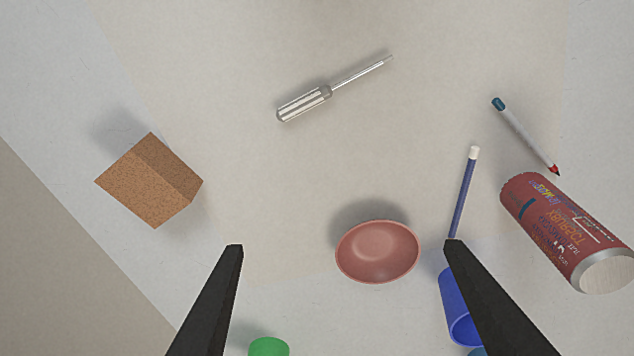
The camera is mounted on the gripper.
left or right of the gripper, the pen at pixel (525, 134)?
Hmm, right.
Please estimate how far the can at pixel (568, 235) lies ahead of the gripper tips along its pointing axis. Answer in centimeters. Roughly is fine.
About 13 centimeters along the axis.
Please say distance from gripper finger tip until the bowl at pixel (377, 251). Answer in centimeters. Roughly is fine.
Around 32 centimeters to the bowl at pixel (377, 251).
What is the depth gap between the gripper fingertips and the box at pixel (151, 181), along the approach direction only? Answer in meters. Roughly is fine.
The box at pixel (151, 181) is 0.19 meters ahead.
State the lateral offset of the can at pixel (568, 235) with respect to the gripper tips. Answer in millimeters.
From here, 212 millimeters to the right.
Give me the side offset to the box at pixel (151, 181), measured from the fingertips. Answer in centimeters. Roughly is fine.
I'd say 17 centimeters to the left.
